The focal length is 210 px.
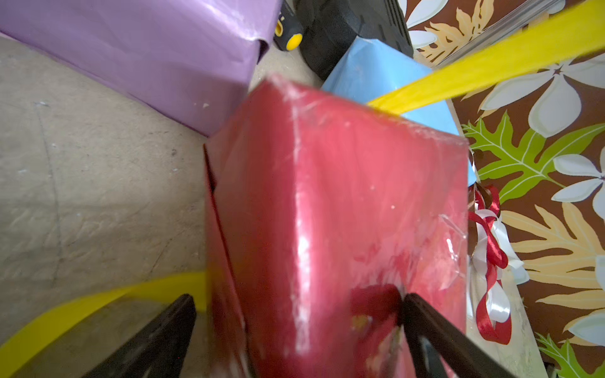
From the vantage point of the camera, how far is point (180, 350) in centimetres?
8.5

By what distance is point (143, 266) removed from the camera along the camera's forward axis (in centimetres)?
11.0

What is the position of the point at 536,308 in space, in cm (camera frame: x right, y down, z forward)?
(54.3, 26.3, 48.7)

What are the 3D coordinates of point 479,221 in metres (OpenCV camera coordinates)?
(0.296, 0.053, 0.351)

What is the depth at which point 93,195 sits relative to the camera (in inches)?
4.15

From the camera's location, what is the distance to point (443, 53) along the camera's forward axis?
60.8cm

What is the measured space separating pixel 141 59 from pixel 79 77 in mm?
49

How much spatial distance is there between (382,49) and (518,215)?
608 millimetres

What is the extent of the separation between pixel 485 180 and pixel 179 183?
722 mm

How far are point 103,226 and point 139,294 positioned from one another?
0.036 m

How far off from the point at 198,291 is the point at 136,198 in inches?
2.31

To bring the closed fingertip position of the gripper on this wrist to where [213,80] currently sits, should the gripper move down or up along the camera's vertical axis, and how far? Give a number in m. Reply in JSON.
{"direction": "up", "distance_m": 0.100}

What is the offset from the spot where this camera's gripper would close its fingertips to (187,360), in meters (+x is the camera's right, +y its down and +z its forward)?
(-0.059, 0.033, 0.014)

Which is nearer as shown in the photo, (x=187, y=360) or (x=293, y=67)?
(x=187, y=360)

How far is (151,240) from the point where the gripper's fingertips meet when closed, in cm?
8.6

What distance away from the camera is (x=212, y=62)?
0.318 feet

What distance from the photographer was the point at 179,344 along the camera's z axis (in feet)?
0.277

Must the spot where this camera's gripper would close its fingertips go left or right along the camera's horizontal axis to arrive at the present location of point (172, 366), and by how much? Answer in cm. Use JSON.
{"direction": "left", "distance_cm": 4.9}

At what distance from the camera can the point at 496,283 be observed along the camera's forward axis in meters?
0.327

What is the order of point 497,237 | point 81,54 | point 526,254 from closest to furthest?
point 81,54
point 497,237
point 526,254

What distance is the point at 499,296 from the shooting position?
31.0 centimetres

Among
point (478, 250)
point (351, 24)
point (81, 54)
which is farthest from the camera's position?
point (478, 250)

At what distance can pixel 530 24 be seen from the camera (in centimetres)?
51.4

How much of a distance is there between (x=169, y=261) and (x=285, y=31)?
0.203 meters

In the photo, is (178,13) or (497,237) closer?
(178,13)

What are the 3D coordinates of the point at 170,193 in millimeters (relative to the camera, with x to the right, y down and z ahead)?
(-77, 3, 126)

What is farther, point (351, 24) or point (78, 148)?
point (351, 24)
